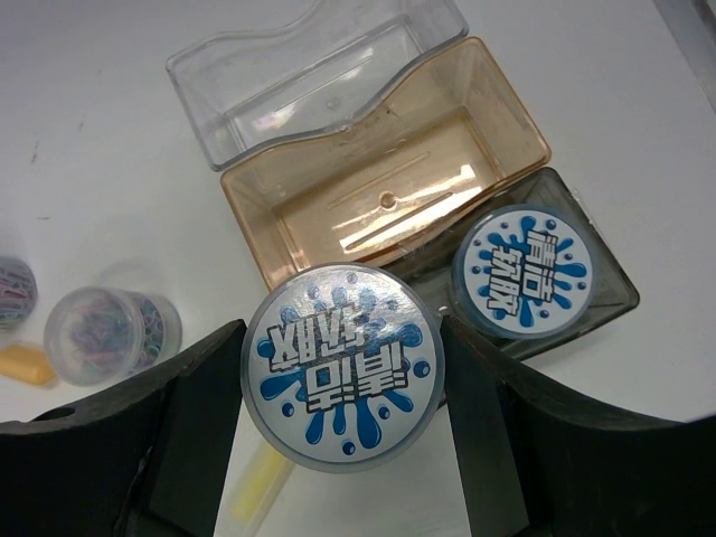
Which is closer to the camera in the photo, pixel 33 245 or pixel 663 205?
pixel 663 205

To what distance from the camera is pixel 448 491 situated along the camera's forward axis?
0.263m

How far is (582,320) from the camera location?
20.5 cm

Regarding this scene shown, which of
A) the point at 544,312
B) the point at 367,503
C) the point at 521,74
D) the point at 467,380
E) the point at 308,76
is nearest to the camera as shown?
the point at 467,380

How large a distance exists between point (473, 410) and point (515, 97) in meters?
0.178

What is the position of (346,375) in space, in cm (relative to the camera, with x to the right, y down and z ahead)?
(-0.4, 3.1, 13.1)

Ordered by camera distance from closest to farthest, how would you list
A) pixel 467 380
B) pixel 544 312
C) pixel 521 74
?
1. pixel 467 380
2. pixel 544 312
3. pixel 521 74

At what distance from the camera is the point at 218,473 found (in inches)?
4.51

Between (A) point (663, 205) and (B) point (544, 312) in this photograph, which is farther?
(A) point (663, 205)

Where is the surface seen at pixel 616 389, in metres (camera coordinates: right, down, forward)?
(0.151, 0.069, 0.257)

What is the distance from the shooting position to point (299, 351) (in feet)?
0.441

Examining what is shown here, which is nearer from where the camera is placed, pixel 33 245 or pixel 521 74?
pixel 521 74

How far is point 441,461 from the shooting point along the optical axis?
26.6 centimetres

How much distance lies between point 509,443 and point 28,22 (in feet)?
1.557

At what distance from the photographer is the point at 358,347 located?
132 millimetres

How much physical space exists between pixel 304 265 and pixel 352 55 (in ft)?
0.507

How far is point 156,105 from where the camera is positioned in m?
0.332

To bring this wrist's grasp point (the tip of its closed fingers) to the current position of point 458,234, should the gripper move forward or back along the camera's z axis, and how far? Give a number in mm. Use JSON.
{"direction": "forward", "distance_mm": 93}

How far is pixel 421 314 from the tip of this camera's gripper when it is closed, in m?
0.029

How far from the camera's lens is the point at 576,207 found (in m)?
0.210

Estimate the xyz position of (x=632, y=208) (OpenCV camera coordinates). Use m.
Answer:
(0.169, -0.039, 0.271)

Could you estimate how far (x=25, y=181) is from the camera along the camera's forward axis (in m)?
0.339

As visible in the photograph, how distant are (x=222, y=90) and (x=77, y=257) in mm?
163

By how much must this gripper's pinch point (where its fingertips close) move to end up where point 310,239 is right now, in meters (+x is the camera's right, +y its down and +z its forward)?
(-0.028, -0.041, 0.149)

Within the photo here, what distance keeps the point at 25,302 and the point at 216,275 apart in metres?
0.145

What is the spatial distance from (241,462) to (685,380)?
0.273 meters

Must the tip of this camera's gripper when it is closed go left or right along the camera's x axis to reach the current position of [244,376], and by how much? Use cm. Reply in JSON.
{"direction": "left", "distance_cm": 3.0}
